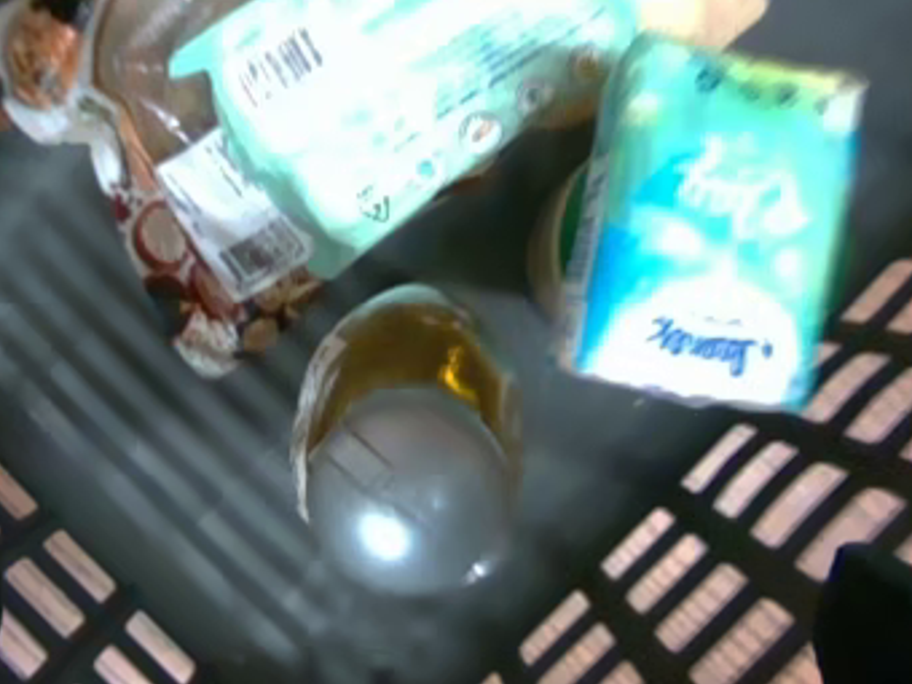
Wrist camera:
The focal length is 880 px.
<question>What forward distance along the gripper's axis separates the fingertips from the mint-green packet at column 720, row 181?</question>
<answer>4.0 inches</answer>
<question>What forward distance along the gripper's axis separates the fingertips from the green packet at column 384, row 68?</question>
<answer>6.8 inches</answer>
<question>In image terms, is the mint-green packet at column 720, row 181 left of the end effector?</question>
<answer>No</answer>
